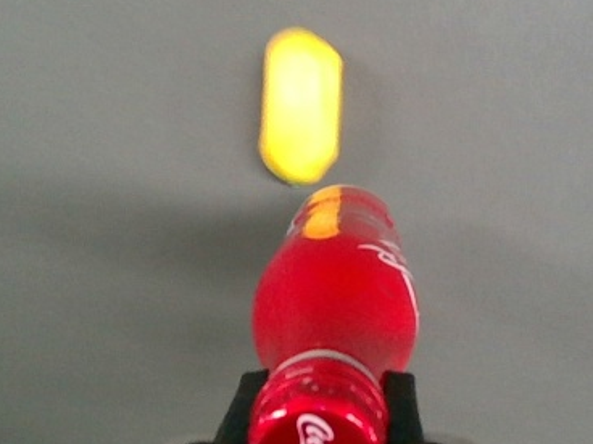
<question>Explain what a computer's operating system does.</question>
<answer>It manages the computer's hardware and lets other programs run on it.</answer>
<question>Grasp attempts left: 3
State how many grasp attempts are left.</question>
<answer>There are 3 grasp attempts left.</answer>
<question>Guess how far pixel (x=564, y=430) is from the lens. Measure in mm. Tell me briefly.</question>
<answer>I'd say 398 mm.</answer>
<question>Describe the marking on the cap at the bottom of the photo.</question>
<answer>It has white, curly script lettering on it.</answer>
<question>Estimate the true distance between pixel (x=10, y=362) and pixel (x=247, y=29). Measure in mm. Tell me briefly.</question>
<answer>It's about 258 mm.</answer>
<question>What's the range from the camera to the bottle near (x=332, y=295) (mm)? Tell me briefly.</question>
<answer>Roughly 160 mm.</answer>
<question>For the log: distance between pixel (x=223, y=259) and the bottle near (x=332, y=295) (mm)? Tell me briefly.</question>
<answer>Looks like 232 mm.</answer>
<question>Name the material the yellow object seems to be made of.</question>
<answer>Possibly smooth plastic.</answer>
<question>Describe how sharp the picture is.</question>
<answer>Soft and slightly blurry.</answer>
